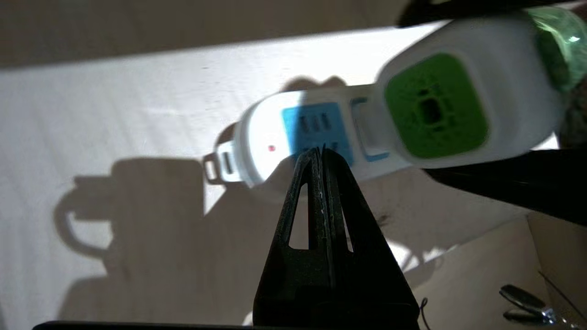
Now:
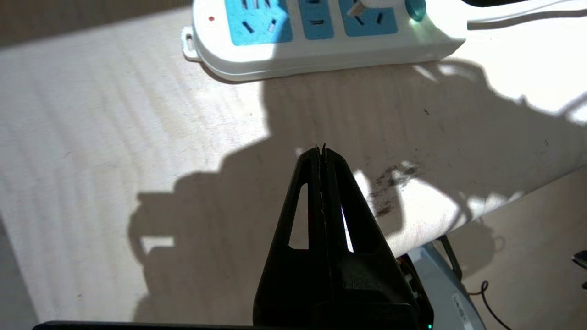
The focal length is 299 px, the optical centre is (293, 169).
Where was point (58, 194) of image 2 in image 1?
[48, 225]
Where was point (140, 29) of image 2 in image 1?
[149, 66]
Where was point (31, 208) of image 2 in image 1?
[17, 239]
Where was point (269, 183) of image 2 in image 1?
[258, 224]
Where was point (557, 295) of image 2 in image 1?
[483, 316]
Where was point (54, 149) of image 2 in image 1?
[48, 179]
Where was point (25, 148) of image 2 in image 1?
[17, 175]
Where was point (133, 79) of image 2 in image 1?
[137, 114]
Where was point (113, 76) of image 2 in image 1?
[117, 110]
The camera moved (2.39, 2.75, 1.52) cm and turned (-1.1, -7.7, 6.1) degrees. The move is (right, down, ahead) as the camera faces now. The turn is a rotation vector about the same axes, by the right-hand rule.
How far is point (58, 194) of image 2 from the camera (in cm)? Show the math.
Same point in image 1: (48, 225)
Lens distortion: small
Without the rotation = (48, 225) rotated by (1.1, 7.7, -6.1) degrees = (116, 236)
Shift in x = 116 - 58 = 58 px
Pixels from centre = 116 - 293 = -177 px
Depth = (focal length × move right - pixels from centre × move ahead) / shift = (299 × 2.39 - (-177) × 1.52) / 58 = (714.61 - (-269.04)) / 58 = 983.65 / 58 = 17.0 cm
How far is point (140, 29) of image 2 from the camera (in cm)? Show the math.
Same point in image 1: (149, 66)
Lens distortion: small
Without the rotation = (149, 66) rotated by (1.1, 7.7, -6.1) degrees = (185, 78)
Shift in y = 78 - 29 = 49 px
Pixels from centre = 78 - 169 = -91 px
Depth = (focal length × move down - pixels from centre × move ahead) / shift = (299 × 2.75 - (-91) × 1.52) / 49 = (822.25 - (-138.32)) / 49 = 960.57 / 49 = 19.6 cm
